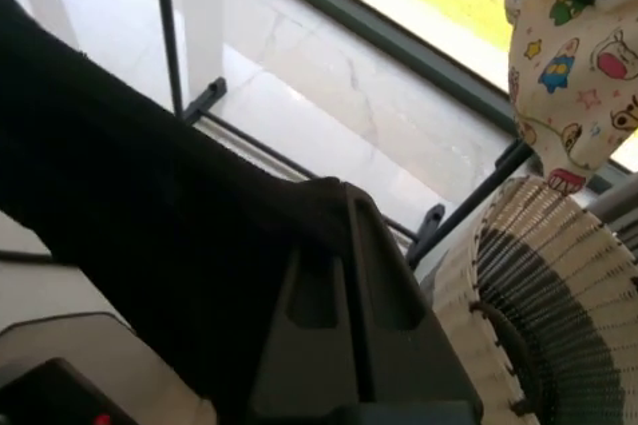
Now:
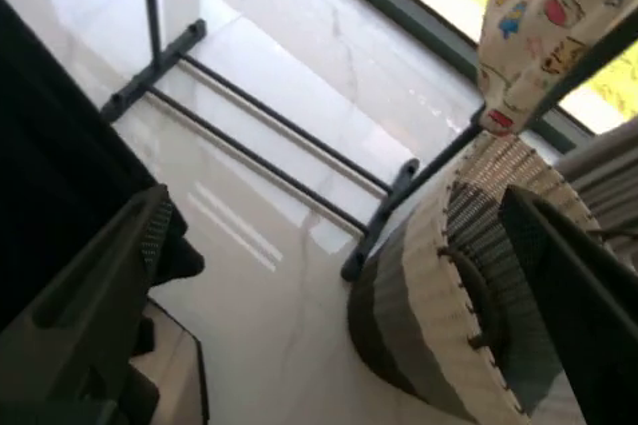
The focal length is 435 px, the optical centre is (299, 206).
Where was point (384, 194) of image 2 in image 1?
[410, 242]
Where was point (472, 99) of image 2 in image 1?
[495, 140]
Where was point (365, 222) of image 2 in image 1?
hidden
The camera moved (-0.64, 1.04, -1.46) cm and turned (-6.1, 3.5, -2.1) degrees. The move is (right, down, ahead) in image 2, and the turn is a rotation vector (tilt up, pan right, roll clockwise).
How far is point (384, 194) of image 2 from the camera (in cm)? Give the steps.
Match in image 1: (410, 242)
Lens distortion: small
Corrected for the turn = (410, 242) rotated by (6.1, -3.5, 2.1) degrees = (381, 199)
Shift in y = 199 - 194 = 5 px, too small to triangulate
Estimated depth ≈ 120.1 cm
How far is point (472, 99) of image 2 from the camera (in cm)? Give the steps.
Match in image 1: (495, 140)
Lens distortion: small
Corrected for the turn = (495, 140) rotated by (6.1, -3.5, 2.1) degrees = (471, 101)
Shift in y = 101 - 99 = 2 px, too small to triangulate
Estimated depth ≈ 143.3 cm
